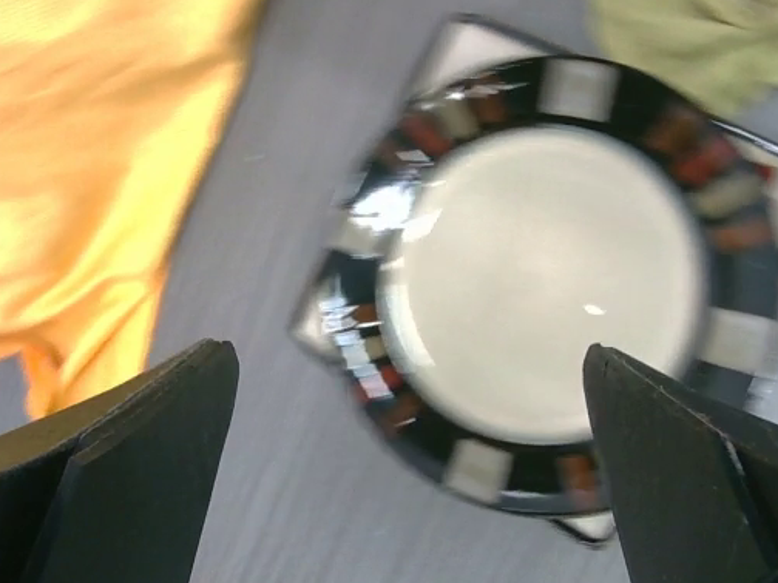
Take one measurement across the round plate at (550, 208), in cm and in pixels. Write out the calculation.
True size ~ 21.9 cm
Opposite edges: (370, 417), (723, 132)
Size in pixels = sqrt((723 - 370)**2 + (417 - 132)**2) = 454 px
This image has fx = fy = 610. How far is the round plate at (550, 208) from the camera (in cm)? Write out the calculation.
Distance from the camera = focal length * true size / size in pixels = 610 * 21.9 / 454 = 29.4 cm
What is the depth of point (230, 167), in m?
0.401
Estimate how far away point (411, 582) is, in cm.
34.8
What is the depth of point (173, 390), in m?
0.111
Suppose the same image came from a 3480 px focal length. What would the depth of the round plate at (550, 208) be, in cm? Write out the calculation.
Distance from the camera = focal length * true size / size in pixels = 3480 * 21.9 / 454 = 167.9 cm
